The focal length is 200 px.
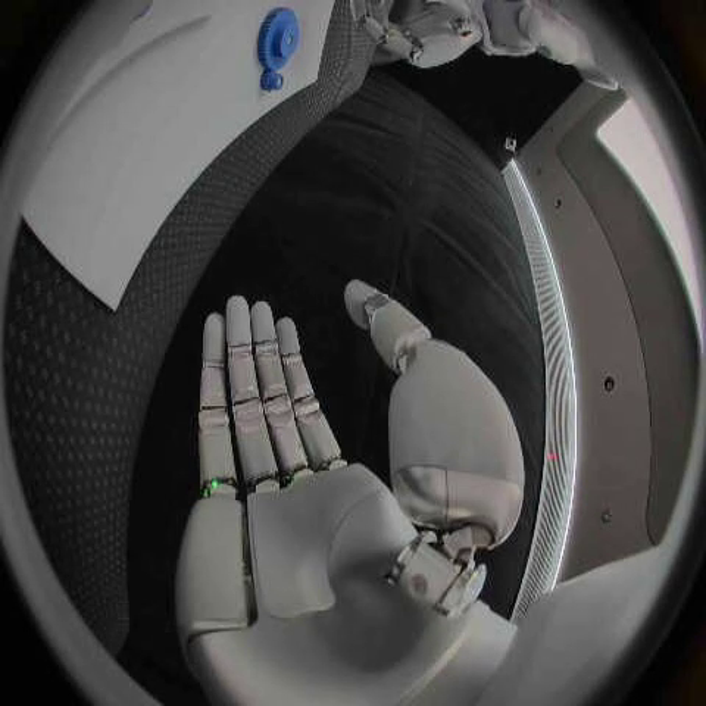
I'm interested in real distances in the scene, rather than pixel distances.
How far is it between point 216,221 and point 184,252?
0.06 meters

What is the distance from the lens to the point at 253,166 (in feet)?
0.69

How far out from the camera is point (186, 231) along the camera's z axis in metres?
0.15

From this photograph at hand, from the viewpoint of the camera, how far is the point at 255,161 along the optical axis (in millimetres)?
204

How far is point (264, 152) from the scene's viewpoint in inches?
8.34

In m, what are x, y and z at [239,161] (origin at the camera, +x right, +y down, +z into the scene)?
(-0.130, -0.184, 0.173)

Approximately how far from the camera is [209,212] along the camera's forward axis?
170mm

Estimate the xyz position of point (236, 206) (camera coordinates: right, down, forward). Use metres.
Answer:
(-0.153, -0.161, 0.218)

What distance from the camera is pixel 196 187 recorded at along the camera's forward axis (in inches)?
5.18

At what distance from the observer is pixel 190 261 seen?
0.563 feet

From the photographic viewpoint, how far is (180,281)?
0.544 feet
